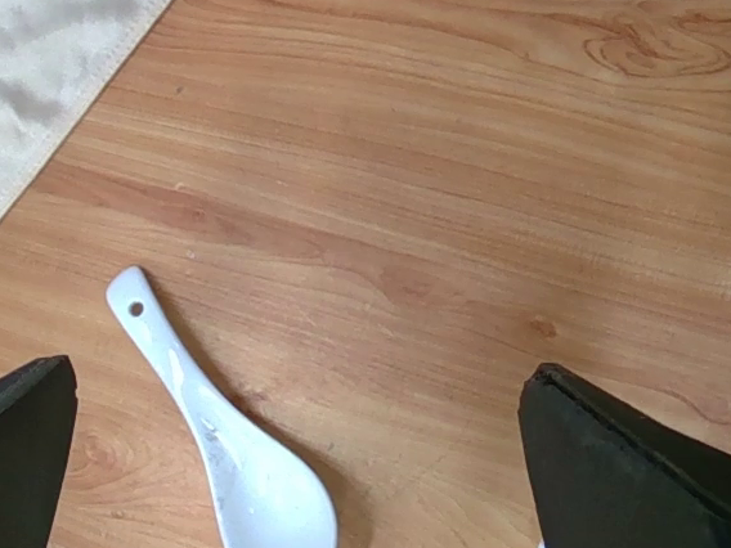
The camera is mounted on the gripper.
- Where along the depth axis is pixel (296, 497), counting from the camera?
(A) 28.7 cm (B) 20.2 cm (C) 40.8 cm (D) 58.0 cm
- A
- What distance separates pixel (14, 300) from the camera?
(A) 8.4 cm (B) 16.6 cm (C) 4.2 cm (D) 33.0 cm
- D
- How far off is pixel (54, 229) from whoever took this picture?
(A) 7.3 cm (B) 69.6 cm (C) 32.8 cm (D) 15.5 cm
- C
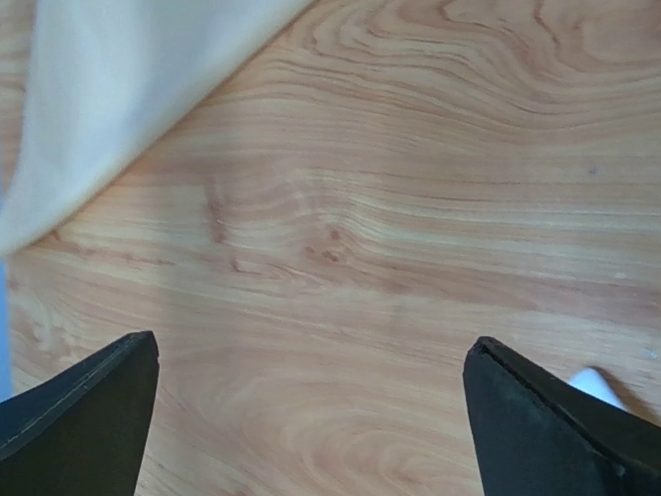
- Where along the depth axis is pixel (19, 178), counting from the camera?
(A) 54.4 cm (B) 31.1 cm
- A
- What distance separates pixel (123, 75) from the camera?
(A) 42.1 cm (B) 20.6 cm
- A
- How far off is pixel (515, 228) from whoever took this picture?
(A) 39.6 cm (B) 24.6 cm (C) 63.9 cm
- B
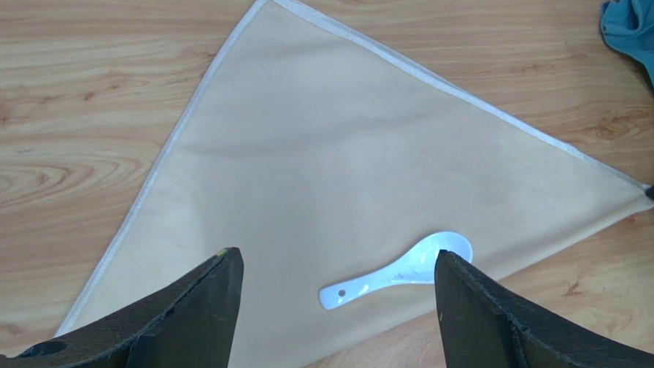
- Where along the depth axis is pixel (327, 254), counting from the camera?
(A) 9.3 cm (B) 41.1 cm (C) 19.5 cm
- B
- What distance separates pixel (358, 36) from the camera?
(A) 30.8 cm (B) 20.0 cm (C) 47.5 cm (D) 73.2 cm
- C
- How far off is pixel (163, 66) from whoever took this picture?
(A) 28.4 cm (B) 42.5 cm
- B
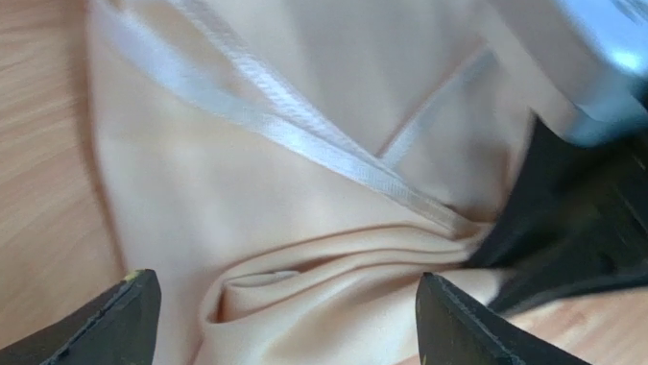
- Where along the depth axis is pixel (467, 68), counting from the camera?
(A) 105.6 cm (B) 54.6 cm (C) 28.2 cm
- C
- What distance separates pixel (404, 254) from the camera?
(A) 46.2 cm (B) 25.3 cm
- B
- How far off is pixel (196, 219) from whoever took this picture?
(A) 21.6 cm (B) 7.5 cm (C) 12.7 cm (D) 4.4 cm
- A
